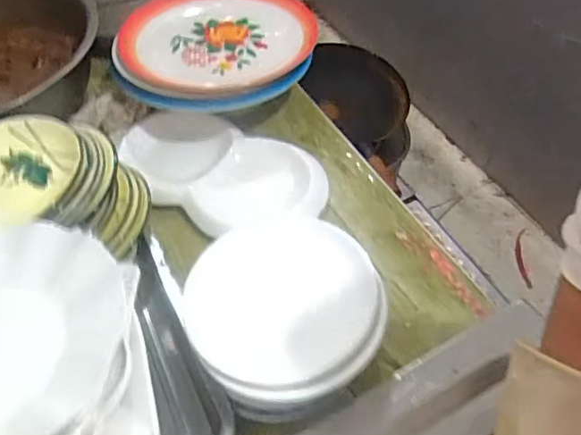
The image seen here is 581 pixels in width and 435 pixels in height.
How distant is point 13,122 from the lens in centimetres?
58.8

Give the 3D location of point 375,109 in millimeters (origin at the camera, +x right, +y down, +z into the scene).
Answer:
(217, -275, 1377)

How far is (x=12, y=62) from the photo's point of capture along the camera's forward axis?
81.9 cm

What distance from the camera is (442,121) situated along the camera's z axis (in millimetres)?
1863

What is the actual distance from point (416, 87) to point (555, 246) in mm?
722

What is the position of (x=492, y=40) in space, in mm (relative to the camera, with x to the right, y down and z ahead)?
(539, -471, 1425)

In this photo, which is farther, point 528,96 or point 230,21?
point 528,96

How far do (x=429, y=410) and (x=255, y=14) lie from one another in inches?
24.56

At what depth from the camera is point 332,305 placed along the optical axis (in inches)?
17.84

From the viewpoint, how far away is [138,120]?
2.438ft

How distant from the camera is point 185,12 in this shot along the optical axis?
81.7 centimetres

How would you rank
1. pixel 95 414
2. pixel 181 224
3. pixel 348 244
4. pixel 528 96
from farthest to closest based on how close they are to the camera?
pixel 528 96, pixel 181 224, pixel 348 244, pixel 95 414

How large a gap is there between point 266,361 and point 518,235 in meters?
1.316

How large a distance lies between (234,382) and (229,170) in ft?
1.072

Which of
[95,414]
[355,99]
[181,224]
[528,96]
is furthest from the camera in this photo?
[528,96]

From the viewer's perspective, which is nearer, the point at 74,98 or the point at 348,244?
the point at 348,244

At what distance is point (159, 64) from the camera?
0.749 metres

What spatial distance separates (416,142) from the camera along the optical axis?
1.816 metres

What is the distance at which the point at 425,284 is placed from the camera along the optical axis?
59.4 centimetres

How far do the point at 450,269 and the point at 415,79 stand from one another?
4.573 ft

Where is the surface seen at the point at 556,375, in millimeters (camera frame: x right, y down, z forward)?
(165, 98, 344)

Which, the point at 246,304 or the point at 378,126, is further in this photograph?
the point at 378,126

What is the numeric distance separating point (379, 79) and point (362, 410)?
41.65 inches
